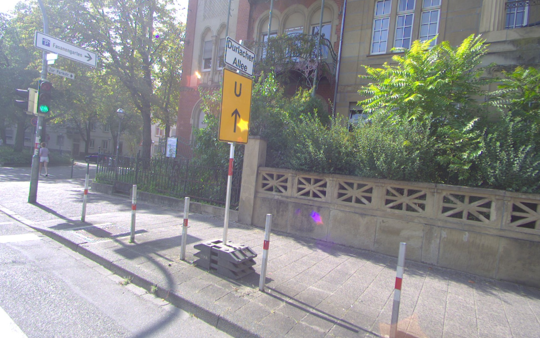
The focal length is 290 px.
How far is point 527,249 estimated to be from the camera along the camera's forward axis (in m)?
4.42

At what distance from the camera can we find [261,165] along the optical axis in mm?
6993

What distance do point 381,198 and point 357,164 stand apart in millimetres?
778

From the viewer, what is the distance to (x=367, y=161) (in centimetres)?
566

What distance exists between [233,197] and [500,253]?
5.66m

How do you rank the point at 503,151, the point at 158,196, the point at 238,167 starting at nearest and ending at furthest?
the point at 503,151, the point at 238,167, the point at 158,196

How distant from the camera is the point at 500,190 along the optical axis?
4923 mm

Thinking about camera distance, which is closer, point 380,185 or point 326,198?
point 380,185

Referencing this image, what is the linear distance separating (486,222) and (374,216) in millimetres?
1725

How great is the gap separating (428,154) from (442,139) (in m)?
0.37

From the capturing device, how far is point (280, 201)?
6.53 metres

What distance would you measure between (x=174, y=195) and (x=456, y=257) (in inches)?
275

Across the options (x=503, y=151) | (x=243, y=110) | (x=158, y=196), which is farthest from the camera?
(x=158, y=196)

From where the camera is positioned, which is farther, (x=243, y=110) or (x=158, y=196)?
(x=158, y=196)

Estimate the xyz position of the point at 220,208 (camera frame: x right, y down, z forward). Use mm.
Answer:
(-1254, 977, 7305)

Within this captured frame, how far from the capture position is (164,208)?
8.15 metres

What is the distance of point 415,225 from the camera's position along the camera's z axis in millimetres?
5168

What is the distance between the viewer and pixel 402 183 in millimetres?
5315

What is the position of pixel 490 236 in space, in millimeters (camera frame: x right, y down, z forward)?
(3546, 1046, 4648)

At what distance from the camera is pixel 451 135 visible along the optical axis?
5.33 meters

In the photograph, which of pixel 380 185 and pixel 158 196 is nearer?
pixel 380 185

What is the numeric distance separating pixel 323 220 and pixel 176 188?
5.44m

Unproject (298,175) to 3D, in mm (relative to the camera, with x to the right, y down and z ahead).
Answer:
(620, 136, 6382)
